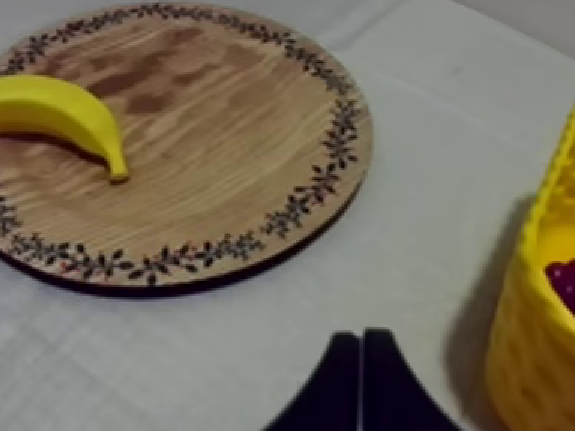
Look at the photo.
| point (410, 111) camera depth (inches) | 17.3 |
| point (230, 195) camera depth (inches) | 14.0 |
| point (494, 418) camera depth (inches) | 10.8 |
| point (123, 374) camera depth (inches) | 10.7 |
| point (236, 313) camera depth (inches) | 12.0 |
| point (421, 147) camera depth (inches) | 16.3 |
